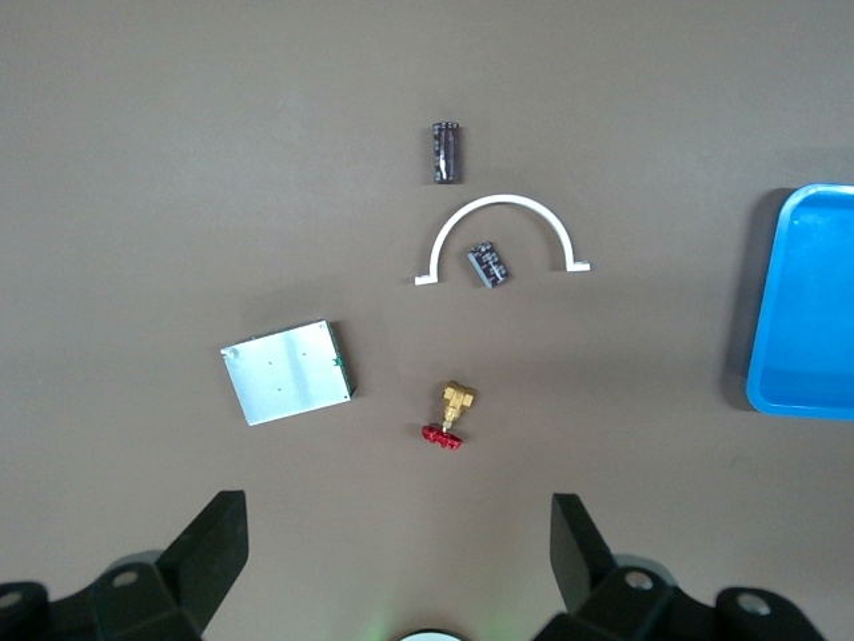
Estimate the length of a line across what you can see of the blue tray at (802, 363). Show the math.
Actual size ≈ 25.9 cm
Opposite edges: (800, 188), (800, 415)
Size in pixels = 415 - 188 = 227 px
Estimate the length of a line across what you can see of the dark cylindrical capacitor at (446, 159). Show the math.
Actual size ≈ 6.5 cm
Opposite edges: (446, 122), (447, 183)
Size in pixels = √((447 - 446)² + (183 - 122)²) = 61 px
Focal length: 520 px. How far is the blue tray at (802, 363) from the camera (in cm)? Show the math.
Depth = focal length × actual size / size in pixels = 520 × 25.9 / 227 = 59.3 cm
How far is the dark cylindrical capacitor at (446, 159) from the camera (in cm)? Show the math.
Depth = focal length × actual size / size in pixels = 520 × 6.5 / 61 = 55.4 cm
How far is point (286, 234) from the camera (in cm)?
60.5
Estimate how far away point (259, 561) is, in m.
0.691
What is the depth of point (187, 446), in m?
0.661
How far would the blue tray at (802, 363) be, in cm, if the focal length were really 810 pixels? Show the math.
Depth = focal length × actual size / size in pixels = 810 × 25.9 / 227 = 92.4 cm
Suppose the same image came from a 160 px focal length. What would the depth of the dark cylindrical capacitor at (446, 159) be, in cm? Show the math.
Depth = focal length × actual size / size in pixels = 160 × 6.5 / 61 = 17.0 cm
